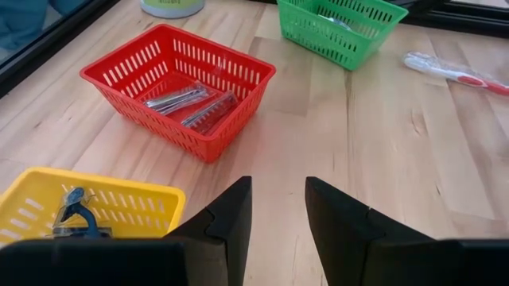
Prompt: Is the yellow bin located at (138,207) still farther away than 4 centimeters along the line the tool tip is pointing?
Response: Yep

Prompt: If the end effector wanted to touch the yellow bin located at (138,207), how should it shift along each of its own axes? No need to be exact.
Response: 9 centimeters left; 5 centimeters down; 6 centimeters forward

